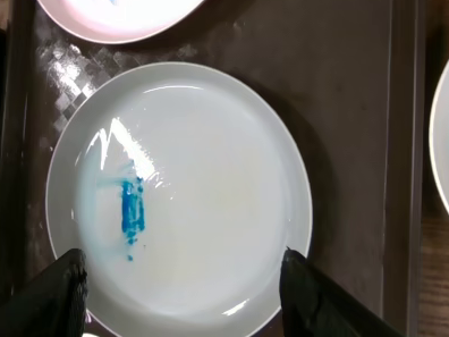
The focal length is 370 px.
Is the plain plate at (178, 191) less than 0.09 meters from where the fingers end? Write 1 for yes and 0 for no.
0
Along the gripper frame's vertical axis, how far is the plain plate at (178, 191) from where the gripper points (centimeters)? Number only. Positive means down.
7.1
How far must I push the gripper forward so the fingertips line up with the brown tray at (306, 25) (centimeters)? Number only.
16.8
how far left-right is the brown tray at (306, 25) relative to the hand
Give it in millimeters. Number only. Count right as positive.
77
